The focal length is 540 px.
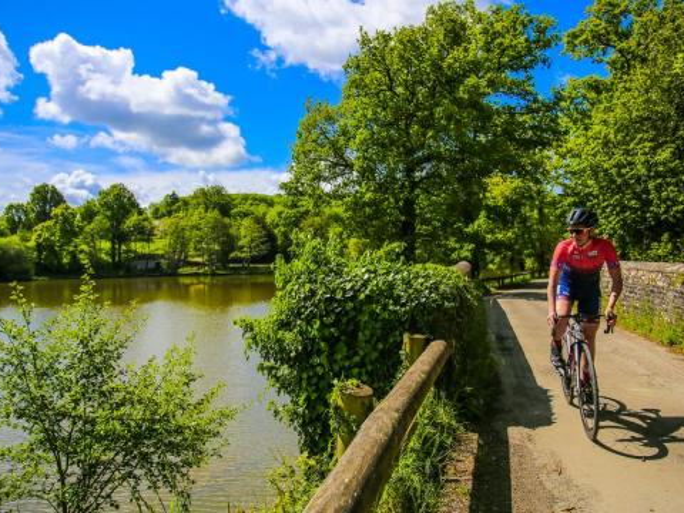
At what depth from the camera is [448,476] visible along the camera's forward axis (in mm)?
4570

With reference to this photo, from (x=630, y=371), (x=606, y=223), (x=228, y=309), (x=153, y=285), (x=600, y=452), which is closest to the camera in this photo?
(x=600, y=452)

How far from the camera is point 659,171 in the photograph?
16797mm

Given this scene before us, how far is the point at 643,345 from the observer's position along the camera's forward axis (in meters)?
10.7

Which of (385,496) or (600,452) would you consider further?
(600,452)

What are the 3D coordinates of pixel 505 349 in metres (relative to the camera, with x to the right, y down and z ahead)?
(3.29, 1.88, 10.68)

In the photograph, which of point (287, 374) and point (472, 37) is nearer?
point (287, 374)

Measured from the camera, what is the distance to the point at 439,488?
4353mm

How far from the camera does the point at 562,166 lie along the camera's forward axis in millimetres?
20987

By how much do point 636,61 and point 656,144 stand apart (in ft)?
27.2

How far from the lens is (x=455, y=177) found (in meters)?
21.1

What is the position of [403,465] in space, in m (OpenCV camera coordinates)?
(0.51, 1.72, 4.41)

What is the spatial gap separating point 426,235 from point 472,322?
48.8 feet

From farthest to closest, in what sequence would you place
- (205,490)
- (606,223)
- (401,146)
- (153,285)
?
(153,285) → (401,146) → (606,223) → (205,490)

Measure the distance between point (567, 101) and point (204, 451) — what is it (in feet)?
75.5

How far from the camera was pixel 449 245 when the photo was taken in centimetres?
2245

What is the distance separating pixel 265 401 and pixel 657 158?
14802 millimetres

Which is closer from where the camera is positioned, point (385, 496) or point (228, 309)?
point (385, 496)

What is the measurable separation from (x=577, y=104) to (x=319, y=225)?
14.9 meters

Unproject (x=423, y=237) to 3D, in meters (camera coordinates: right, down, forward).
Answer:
(3.42, -0.80, 22.25)

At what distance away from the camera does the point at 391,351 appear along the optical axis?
6.23m

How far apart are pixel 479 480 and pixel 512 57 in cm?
2321

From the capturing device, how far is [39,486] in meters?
13.4
